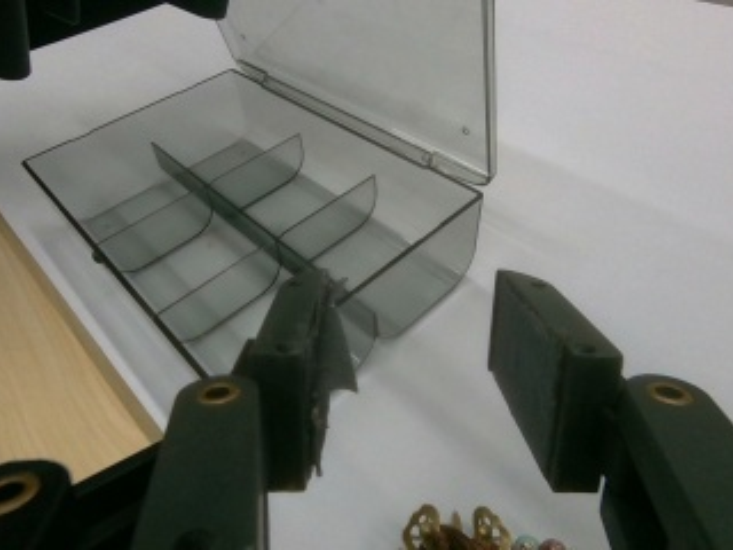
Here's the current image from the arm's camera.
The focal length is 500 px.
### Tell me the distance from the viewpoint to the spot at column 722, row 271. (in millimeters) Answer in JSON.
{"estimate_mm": 216}

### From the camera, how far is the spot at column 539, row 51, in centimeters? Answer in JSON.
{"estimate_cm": 37}

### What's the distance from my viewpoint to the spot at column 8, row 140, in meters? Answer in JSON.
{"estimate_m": 0.34}

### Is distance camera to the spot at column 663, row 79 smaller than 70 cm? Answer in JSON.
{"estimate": true}

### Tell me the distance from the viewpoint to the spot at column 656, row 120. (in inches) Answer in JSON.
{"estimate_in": 12}

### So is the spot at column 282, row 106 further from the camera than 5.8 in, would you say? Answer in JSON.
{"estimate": true}

